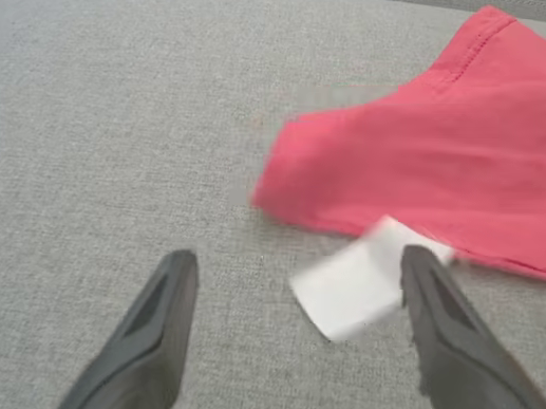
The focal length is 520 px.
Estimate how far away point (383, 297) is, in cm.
18.1
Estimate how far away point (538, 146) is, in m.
0.222
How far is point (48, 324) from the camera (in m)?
0.167
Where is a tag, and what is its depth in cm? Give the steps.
Position in the image: (360, 286)
Edges: (353, 240), (397, 309)
Size in the image = √((397 - 353)² + (309 - 240)²) = 82 px
True size ≈ 3.1 cm
Distance from the camera = focal length × true size / size in the image = 520 × 3.1 / 82 = 19.7 cm
